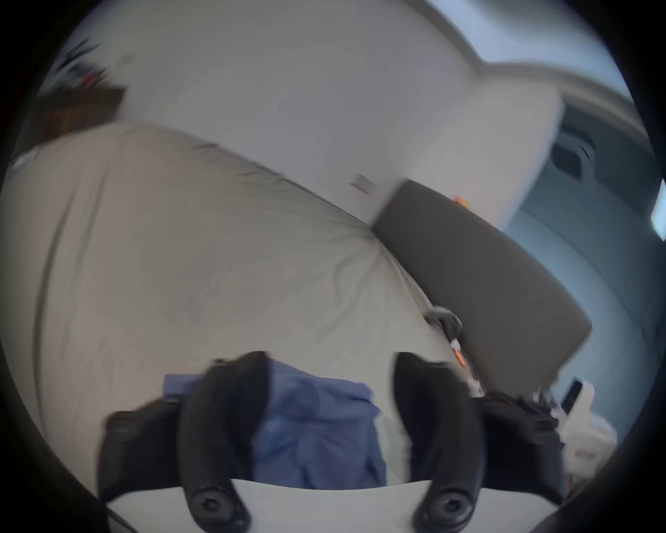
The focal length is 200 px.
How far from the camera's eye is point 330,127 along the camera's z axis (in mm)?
1058

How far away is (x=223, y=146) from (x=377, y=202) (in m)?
1.17

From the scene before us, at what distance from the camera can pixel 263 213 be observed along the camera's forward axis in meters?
0.62

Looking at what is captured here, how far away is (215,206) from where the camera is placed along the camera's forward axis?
0.46 meters

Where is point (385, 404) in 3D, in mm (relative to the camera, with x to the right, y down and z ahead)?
(98, 259, 309)

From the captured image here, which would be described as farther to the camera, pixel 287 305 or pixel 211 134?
pixel 211 134

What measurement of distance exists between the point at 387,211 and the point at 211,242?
1.32m

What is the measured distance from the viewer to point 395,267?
1169 mm

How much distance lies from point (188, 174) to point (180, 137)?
562mm

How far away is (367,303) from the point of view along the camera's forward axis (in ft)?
1.90

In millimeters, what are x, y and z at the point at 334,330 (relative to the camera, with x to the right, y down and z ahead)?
(2, 131, 395)

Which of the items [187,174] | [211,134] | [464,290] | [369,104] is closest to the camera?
[187,174]

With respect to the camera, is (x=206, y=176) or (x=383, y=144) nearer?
(x=206, y=176)

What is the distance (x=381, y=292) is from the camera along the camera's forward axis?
71.3cm

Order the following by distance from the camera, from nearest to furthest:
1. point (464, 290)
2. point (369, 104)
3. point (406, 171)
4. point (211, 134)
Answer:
point (464, 290) < point (211, 134) < point (369, 104) < point (406, 171)

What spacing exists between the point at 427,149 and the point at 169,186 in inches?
64.03

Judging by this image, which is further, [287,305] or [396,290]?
[396,290]

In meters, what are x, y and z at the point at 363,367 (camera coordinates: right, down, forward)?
(0.060, 0.200, 0.358)

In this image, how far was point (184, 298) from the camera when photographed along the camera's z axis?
0.768ft

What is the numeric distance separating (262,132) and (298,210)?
25.50 inches

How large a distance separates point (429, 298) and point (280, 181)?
1.05 m

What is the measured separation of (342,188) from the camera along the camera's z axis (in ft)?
4.37

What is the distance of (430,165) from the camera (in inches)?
49.83
